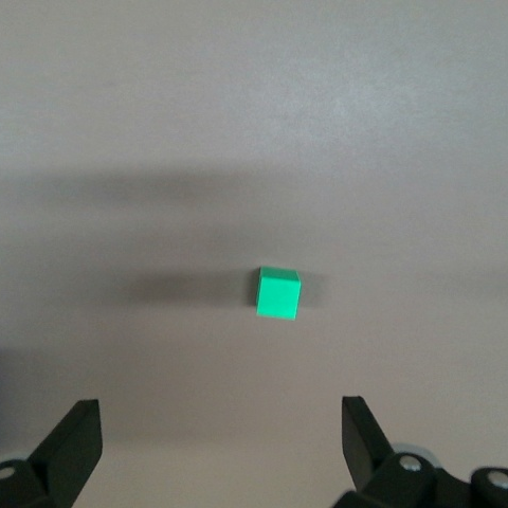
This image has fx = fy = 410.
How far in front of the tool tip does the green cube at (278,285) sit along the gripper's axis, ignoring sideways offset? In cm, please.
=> approximately 20.0 centimetres
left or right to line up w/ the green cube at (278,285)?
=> right
